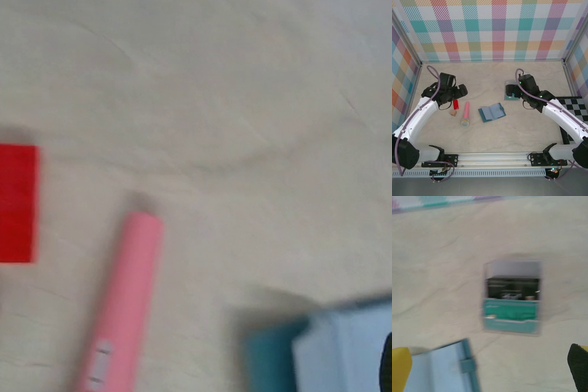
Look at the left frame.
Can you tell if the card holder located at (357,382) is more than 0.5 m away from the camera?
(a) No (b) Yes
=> a
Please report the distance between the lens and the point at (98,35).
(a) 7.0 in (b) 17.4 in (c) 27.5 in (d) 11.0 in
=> d
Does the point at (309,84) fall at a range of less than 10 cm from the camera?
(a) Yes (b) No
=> b
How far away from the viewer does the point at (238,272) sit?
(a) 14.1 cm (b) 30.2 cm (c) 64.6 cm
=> b
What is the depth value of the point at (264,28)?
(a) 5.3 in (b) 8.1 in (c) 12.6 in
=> c
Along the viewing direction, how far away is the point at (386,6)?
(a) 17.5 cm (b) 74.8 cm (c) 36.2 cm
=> c
